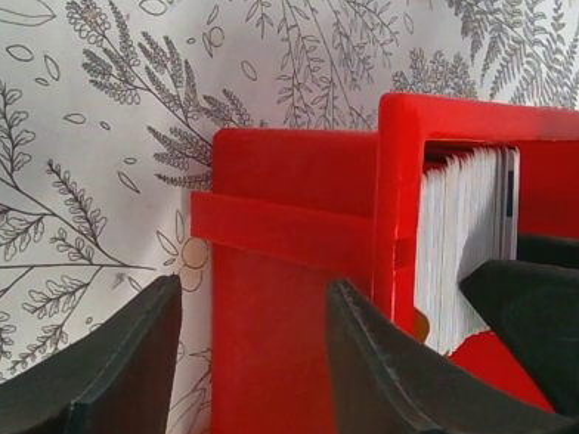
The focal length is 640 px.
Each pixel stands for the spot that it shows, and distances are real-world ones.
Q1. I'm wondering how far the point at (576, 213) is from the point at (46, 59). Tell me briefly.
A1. It's about 17.2 centimeters.

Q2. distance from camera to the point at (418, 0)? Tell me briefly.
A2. Maybe 26.5 centimeters.

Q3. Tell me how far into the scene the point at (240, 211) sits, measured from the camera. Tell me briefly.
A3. Maybe 17.6 centimeters.

